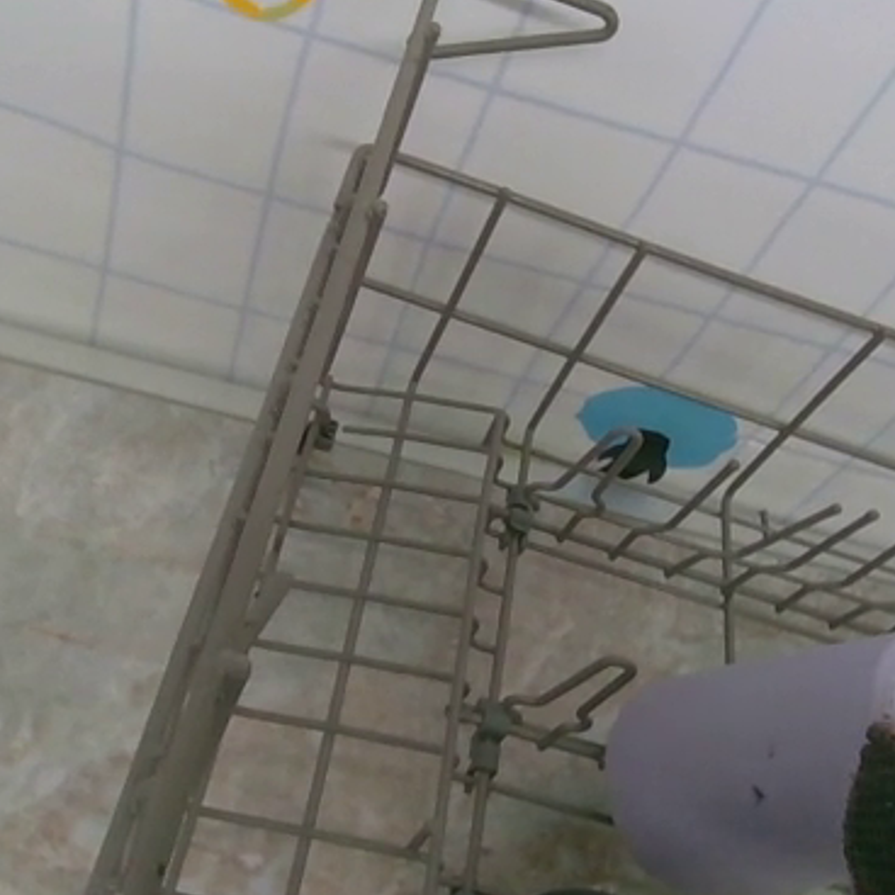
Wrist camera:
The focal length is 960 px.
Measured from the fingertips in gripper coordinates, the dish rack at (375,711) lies 0.005 m to the left, 0.211 m down and 0.240 m forward.
